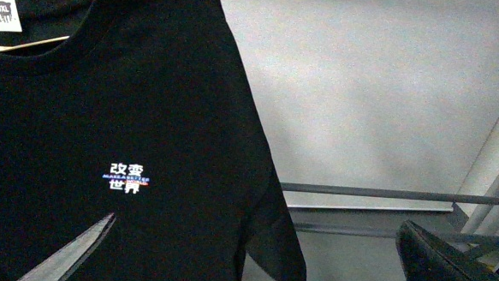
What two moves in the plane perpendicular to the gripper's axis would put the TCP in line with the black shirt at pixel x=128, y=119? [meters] Move the gripper 0.095 meters left and 0.049 meters down.
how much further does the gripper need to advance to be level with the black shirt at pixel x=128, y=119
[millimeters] About 203 millimeters, forward only.
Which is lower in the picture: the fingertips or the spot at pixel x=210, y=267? In the picture, the spot at pixel x=210, y=267 appears lower than the fingertips.
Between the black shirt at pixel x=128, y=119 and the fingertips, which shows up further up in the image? In the image, the black shirt at pixel x=128, y=119 appears further up.
